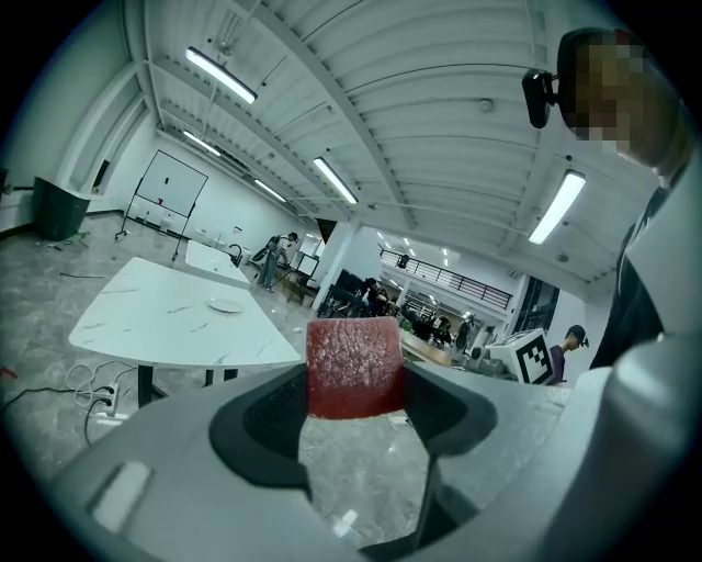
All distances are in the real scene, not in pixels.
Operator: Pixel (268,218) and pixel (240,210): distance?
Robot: That's roughly 0.90 metres.
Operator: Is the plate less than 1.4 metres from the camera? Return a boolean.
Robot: true
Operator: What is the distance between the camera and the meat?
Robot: The camera is 0.09 metres from the meat.
